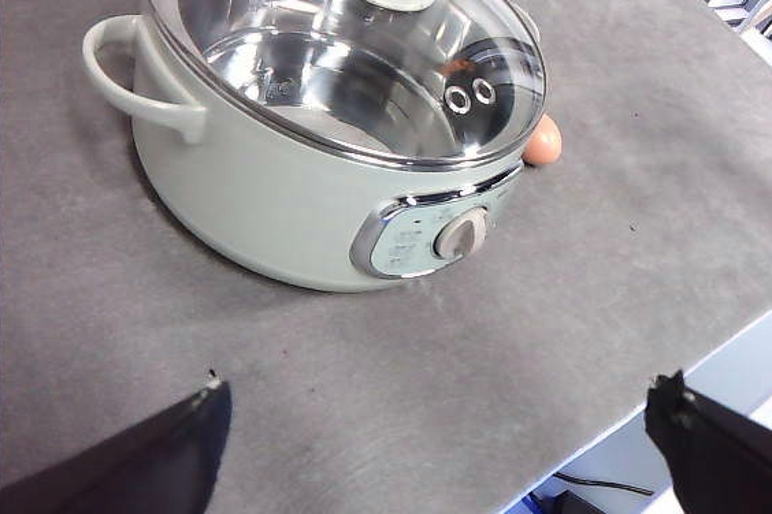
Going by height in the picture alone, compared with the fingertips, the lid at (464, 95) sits higher.
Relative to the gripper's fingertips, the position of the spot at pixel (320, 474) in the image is lower.
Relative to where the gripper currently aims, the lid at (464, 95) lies 1.6 centimeters right and 3.6 centimeters up.
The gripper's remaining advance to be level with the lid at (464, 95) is 35.0 centimeters.
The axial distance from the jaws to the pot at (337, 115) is 39.4 centimeters.
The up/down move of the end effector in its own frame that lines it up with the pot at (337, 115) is 1.7 centimeters up.
